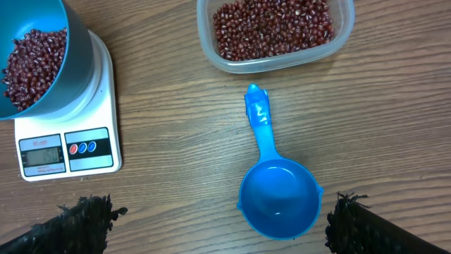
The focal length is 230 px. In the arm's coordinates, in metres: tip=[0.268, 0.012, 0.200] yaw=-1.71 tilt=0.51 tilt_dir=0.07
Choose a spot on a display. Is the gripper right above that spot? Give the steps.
Display: pixel (44, 156)
Spot straight below the gripper: (242, 164)
Offset right in the image: about -0.283 m
Offset up in the image: about 0.007 m
Image right, in the arm's axes = (cos(yaw), sin(yaw)) = (cos(-1.71), sin(-1.71)) = (-0.139, -0.990)
Image up, in the arm's axes = (-sin(yaw), cos(yaw)) = (0.990, -0.139)
Move = offset right * image right + offset up * image up = -0.283 * (-0.139, -0.990) + 0.007 * (0.990, -0.139) = (0.046, 0.279) m
Goal = tip + move = (0.268, 0.012) + (0.046, 0.279) = (0.314, 0.291) m
Length of the move = sqrt(0.046^2 + 0.279^2) = 0.283 m
Lined up (within 0.02 m)? 0.283 >= 0.02, so no
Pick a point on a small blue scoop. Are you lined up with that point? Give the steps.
Small blue scoop: pixel (280, 191)
Spot straight below the gripper: (242, 164)
Offset right in the image: about 0.048 m
Offset up in the image: about -0.032 m
Image right, in the arm's axes = (cos(yaw), sin(yaw)) = (cos(-1.71), sin(-1.71)) = (-0.139, -0.990)
Image up, in the arm's axes = (-sin(yaw), cos(yaw)) = (0.990, -0.139)
Move = offset right * image right + offset up * image up = 0.048 * (-0.139, -0.990) + (-0.032) * (0.990, -0.139) = (-0.038, -0.043) m
Goal = tip + move = (0.268, 0.012) + (-0.038, -0.043) = (0.230, -0.031) m
Length of the move = sqrt((-0.038)^2 + (-0.043)^2) = 0.057 m
Lined up (within 0.02 m)? 0.057 >= 0.02, so no
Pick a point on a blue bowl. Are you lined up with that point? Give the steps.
Blue bowl: pixel (44, 15)
Spot straight below the gripper: (242, 164)
Offset right in the image: about -0.261 m
Offset up in the image: about 0.195 m
Image right, in the arm's axes = (cos(yaw), sin(yaw)) = (cos(-1.71), sin(-1.71)) = (-0.139, -0.990)
Image up, in the arm's axes = (-sin(yaw), cos(yaw)) = (0.990, -0.139)
Move = offset right * image right + offset up * image up = -0.261 * (-0.139, -0.990) + 0.195 * (0.990, -0.139) = (0.229, 0.231) m
Goal = tip + move = (0.268, 0.012) + (0.229, 0.231) = (0.497, 0.243) m
Length of the move = sqrt(0.229^2 + 0.231^2) = 0.325 m
Lined up (within 0.02 m)? 0.325 >= 0.02, so no
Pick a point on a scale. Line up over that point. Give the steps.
Scale: pixel (68, 137)
Spot straight below the gripper: (242, 164)
Offset right in the image: about -0.244 m
Offset up in the image: about 0.032 m
Image right, in the arm's axes = (cos(yaw), sin(yaw)) = (cos(-1.71), sin(-1.71)) = (-0.139, -0.990)
Image up, in the arm's axes = (-sin(yaw), cos(yaw)) = (0.990, -0.139)
Move = offset right * image right + offset up * image up = -0.244 * (-0.139, -0.990) + 0.032 * (0.990, -0.139) = (0.066, 0.237) m
Goal = tip + move = (0.268, 0.012) + (0.066, 0.237) = (0.334, 0.249) m
Length of the move = sqrt(0.066^2 + 0.237^2) = 0.246 m
Lined up already (within 0.02 m)? 0.246 >= 0.02, so no
